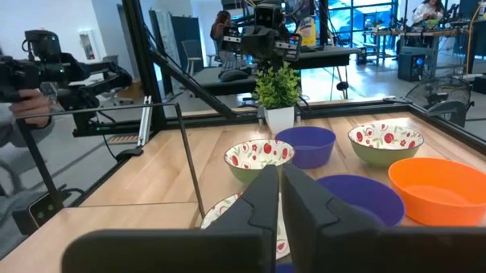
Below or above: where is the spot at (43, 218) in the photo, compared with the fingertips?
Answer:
below
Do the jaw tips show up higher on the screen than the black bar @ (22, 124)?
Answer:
no
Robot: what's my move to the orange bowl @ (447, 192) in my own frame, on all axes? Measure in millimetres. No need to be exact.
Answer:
right by 279, then down by 170, then forward by 236
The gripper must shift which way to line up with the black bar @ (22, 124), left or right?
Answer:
left
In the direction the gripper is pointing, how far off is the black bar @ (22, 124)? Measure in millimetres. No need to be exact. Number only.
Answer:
204
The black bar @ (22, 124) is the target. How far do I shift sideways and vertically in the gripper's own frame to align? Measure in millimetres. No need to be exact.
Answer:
left by 300, then down by 51
